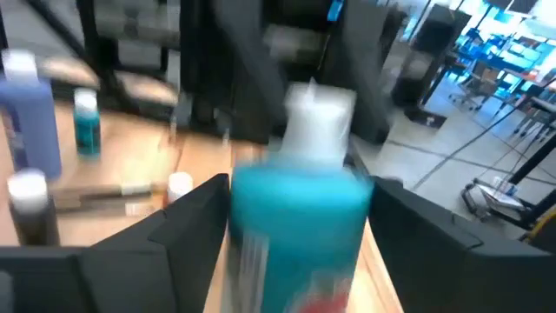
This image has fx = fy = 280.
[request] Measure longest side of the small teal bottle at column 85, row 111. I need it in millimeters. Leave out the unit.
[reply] 105
